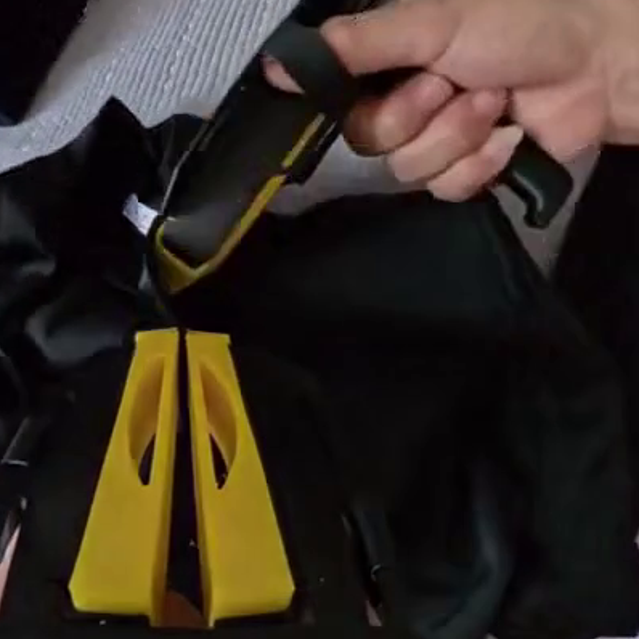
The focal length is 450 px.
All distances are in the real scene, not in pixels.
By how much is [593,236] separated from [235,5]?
32.6cm

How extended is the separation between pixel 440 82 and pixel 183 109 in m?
0.245

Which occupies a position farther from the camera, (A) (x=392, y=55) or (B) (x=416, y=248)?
(B) (x=416, y=248)

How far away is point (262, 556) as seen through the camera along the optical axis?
0.219ft

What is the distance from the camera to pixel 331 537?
0.072 m

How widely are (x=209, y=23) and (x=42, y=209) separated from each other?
222 millimetres

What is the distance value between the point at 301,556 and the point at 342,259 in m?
0.186

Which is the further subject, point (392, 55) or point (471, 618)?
point (471, 618)

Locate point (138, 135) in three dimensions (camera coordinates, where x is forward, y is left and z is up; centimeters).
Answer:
(27.7, 11.9, 12.8)

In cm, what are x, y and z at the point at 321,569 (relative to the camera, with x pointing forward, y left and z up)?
(6.7, -0.2, -3.9)

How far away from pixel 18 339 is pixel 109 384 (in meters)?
0.219

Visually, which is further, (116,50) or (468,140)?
(116,50)

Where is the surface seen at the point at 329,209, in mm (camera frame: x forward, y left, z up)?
(252, -7, 61)

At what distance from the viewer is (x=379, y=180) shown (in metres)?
0.273

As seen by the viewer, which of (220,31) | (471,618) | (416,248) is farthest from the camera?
(220,31)

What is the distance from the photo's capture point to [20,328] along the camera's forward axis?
0.827 ft

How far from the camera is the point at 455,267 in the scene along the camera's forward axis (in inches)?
8.99

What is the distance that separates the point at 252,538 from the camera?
6.9 centimetres

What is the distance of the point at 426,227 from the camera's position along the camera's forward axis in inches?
9.21

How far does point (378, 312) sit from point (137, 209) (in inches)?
6.58

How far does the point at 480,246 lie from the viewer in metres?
0.226

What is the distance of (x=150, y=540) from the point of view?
0.210 feet

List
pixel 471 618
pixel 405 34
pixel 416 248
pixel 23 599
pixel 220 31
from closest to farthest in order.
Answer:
1. pixel 23 599
2. pixel 405 34
3. pixel 471 618
4. pixel 416 248
5. pixel 220 31
